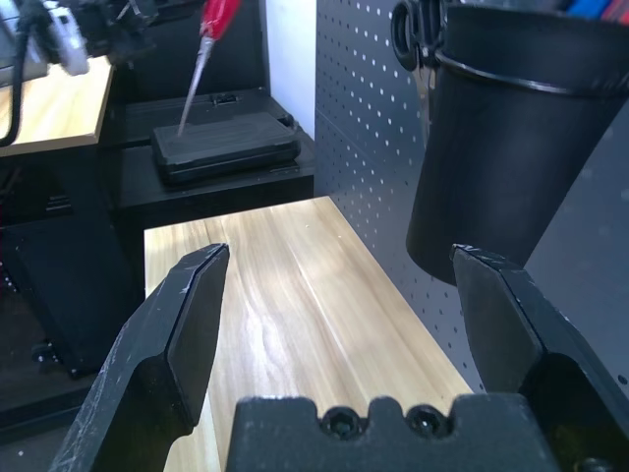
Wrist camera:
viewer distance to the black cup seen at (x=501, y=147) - 15.0 centimetres
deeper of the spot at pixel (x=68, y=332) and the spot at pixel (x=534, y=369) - the spot at pixel (x=68, y=332)
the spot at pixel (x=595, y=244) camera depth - 21.9 centimetres
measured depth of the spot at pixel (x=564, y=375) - 7.4 centimetres
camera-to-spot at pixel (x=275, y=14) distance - 110.5 centimetres
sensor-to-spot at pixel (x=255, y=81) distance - 137.3 centimetres
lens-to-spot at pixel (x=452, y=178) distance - 16.9 centimetres
